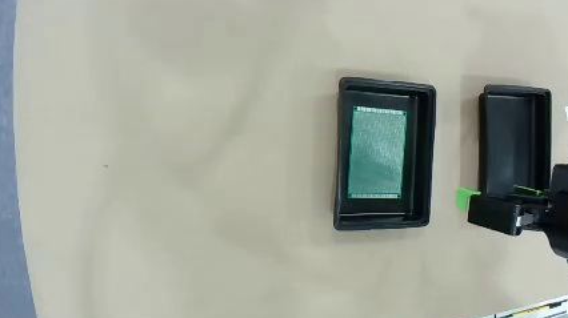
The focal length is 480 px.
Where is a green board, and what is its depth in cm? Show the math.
Position in the image: (378, 137)
Edges: (374, 197), (380, 108)
Span in the image = √((380 − 374)² + (197 − 108)²) = 89 px
Physical span ≈ 11.9 cm
Distance = focal length × physical span / span in the image = 480 × 11.9 / 89 = 64.2 cm
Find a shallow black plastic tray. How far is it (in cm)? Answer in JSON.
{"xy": [514, 113], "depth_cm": 70.2}
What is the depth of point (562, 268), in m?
0.80
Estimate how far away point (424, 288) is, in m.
0.70
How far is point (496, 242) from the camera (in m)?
0.73
